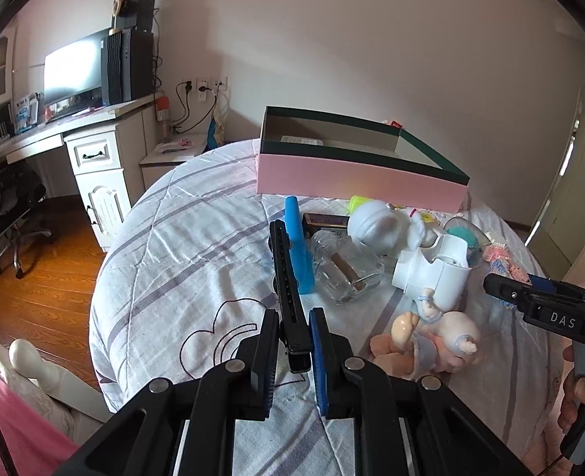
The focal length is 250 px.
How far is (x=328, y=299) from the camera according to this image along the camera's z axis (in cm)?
16.0

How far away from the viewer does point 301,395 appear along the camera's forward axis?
10.7 centimetres

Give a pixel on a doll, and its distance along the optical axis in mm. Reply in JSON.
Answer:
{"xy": [439, 338], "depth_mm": 118}

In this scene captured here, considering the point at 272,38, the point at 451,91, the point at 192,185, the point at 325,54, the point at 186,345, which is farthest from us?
the point at 451,91

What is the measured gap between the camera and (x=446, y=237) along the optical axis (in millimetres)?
166

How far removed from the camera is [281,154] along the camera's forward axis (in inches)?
9.53

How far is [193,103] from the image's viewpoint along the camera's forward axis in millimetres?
1142

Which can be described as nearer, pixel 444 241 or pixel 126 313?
pixel 126 313

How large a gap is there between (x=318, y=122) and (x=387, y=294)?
0.366 metres

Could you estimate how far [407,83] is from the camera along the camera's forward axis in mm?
1190

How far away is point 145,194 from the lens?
0.798 ft

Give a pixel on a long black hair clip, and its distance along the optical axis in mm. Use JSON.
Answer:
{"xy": [284, 269], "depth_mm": 132}

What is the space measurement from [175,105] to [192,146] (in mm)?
342

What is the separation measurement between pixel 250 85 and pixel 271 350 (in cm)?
138.4

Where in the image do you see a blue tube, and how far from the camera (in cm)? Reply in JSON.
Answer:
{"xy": [296, 244], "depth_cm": 17.0}

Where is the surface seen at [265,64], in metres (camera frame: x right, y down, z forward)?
(-0.138, -0.914, 1.086)

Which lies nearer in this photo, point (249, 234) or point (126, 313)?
point (126, 313)

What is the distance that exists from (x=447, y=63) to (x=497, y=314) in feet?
5.644

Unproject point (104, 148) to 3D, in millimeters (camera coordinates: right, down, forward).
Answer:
(-740, -367, 742)

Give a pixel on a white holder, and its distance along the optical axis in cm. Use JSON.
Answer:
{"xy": [435, 273], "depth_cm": 13.8}

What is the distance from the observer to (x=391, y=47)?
105.3 cm

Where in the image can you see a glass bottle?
(345, 273)
